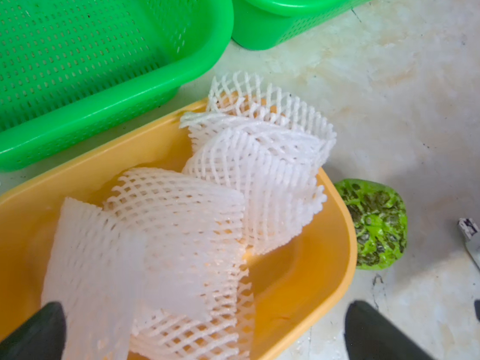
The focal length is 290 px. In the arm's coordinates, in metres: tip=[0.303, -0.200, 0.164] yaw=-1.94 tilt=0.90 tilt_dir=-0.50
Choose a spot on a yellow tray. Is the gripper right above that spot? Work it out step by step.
Yellow tray: at (301, 276)
Spot straight below the gripper: (182, 307)
Offset right in the picture ~ 0.100 m
Offset up in the picture ~ 0.018 m
Picture right, in the arm's axes = (cos(yaw), sin(yaw)) = (cos(-1.94), sin(-1.94)) = (-0.361, -0.933)
Picture up, in the arm's axes = (-sin(yaw), cos(yaw)) = (0.933, -0.361)
Move = offset right * picture right + offset up * picture up = 0.100 * (-0.361, -0.933) + 0.018 * (0.933, -0.361) = (-0.019, -0.100) m
Target = tip + move = (0.303, -0.200) + (-0.019, -0.100) = (0.284, -0.300) m
Distance to move = sqrt((-0.019)**2 + (-0.100)**2) = 0.102 m
Lined up (within 0.02 m)? 0.102 >= 0.02, so no
